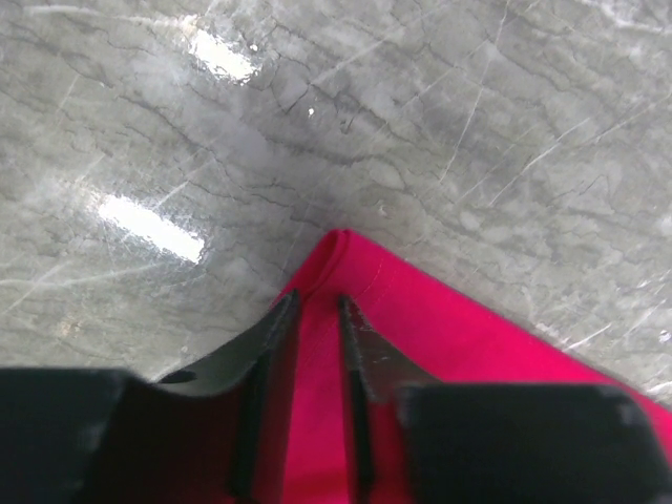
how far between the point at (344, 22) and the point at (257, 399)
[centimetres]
11.8 centimetres

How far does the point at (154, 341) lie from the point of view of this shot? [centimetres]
15.5 centimetres

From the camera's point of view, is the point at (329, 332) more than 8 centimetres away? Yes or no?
Yes

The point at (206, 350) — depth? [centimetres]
16.0 centimetres

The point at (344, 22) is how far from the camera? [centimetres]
13.1 centimetres

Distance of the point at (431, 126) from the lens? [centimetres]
14.7 centimetres

